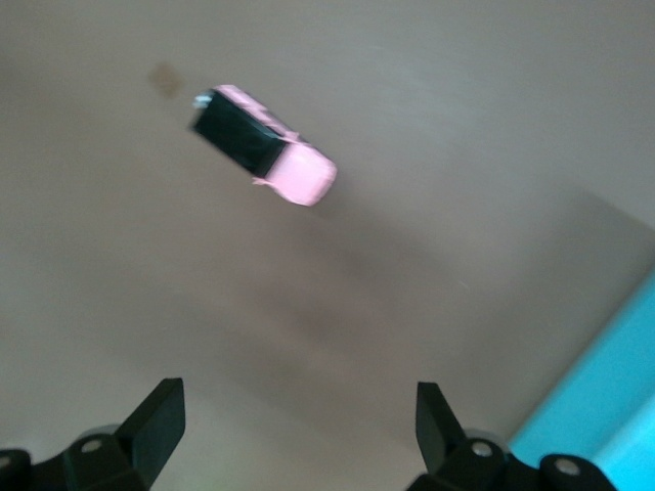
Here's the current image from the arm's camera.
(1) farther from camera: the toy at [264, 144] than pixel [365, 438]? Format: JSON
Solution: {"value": false}
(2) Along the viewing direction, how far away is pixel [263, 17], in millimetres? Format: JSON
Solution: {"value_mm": 353}
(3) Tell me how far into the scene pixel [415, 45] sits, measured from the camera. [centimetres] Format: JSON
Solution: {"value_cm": 34.6}
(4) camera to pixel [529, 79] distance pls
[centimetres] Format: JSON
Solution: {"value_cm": 34.3}
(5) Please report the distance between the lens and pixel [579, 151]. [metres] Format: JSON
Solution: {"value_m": 0.354}
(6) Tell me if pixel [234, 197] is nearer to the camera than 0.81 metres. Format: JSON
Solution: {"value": true}
